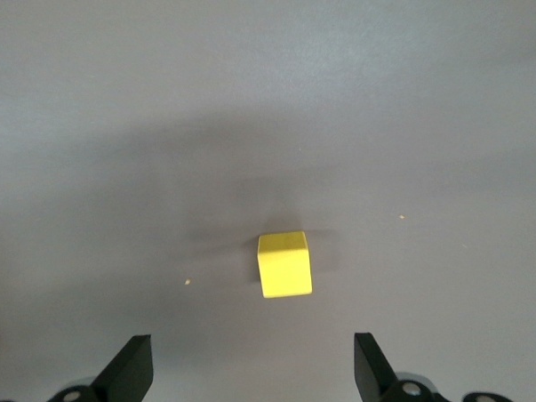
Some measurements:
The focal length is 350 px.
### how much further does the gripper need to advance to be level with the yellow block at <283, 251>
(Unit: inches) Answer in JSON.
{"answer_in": 6.7}

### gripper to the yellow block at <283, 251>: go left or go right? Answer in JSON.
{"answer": "right"}

